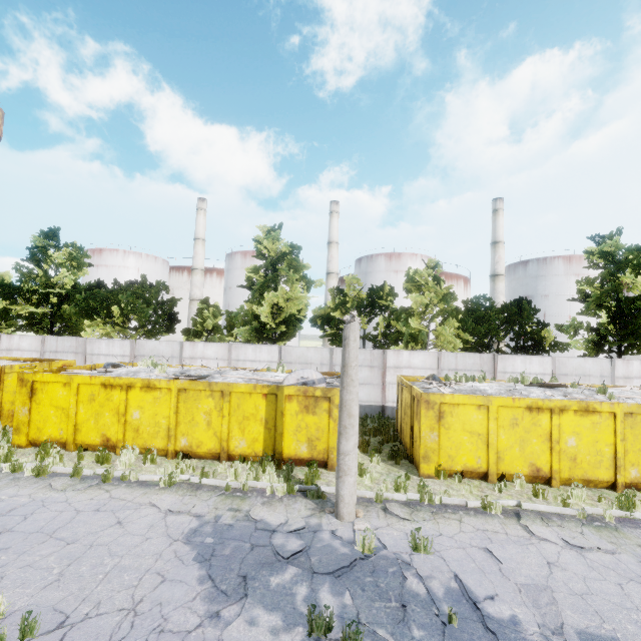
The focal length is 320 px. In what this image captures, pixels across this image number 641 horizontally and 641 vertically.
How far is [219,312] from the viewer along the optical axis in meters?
31.0

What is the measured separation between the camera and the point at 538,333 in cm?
2066

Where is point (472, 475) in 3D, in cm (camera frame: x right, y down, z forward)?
(475, 484, 1002)

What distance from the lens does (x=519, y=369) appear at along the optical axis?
1689 cm

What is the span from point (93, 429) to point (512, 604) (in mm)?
12465

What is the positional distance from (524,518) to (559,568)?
165 cm

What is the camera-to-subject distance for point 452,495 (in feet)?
27.9

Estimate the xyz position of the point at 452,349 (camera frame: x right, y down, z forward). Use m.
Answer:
(7.69, 1.67, 18.70)

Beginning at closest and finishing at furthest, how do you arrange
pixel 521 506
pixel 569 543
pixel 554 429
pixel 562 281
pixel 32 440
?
pixel 569 543
pixel 521 506
pixel 554 429
pixel 32 440
pixel 562 281

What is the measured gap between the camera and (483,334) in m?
22.0

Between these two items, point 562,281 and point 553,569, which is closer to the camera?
point 553,569

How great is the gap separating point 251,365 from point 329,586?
13.5 m

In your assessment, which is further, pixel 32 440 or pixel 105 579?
pixel 32 440

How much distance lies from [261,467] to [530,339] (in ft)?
61.0

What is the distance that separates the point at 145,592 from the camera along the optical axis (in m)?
5.24

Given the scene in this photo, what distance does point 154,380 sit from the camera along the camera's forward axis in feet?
35.9

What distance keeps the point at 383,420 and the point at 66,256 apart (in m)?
24.4

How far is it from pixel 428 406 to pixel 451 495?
8.27 ft

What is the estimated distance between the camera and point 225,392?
10703 mm

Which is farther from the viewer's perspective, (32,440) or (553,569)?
(32,440)

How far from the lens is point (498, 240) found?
4594 cm

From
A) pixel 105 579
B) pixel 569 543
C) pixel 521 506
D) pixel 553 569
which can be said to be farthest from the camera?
pixel 521 506

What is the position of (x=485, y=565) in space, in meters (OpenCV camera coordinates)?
(3.18, 4.72, 6.18)
